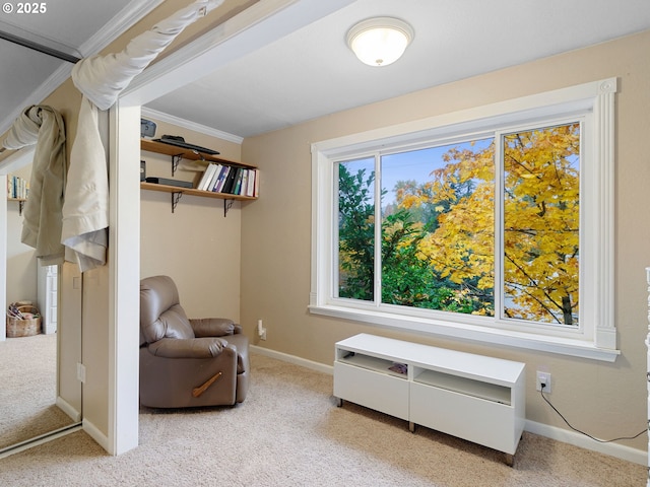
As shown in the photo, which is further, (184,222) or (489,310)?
(184,222)

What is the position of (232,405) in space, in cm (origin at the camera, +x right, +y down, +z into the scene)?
(-67, 117, 256)

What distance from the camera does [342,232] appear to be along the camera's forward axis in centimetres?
342

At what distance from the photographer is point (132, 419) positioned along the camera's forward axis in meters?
2.02

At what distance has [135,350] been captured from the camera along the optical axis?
203 centimetres

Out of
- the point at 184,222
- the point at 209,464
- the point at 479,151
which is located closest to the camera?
the point at 209,464

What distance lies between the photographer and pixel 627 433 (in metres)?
1.99

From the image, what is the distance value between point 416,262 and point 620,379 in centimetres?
145

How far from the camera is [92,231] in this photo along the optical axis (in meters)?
1.89

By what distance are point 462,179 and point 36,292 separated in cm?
293

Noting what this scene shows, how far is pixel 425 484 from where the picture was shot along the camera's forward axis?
5.84 ft

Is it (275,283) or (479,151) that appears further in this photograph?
(275,283)

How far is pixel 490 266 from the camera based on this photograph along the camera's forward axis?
2613 mm

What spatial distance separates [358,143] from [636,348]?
2.34 meters

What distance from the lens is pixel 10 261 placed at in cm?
192

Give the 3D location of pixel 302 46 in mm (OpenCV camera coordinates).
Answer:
(-137, -1180, 2113)

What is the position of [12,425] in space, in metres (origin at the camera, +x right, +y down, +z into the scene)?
(-1.77, 1.03, 2.01)

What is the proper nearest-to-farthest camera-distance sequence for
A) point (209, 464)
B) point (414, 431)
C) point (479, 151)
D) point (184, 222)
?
point (209, 464), point (414, 431), point (479, 151), point (184, 222)

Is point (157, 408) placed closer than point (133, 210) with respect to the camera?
No

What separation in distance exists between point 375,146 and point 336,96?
551mm

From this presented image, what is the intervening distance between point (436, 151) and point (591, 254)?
1.30m

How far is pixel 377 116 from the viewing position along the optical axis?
297 centimetres

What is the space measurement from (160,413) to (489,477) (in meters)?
2.08
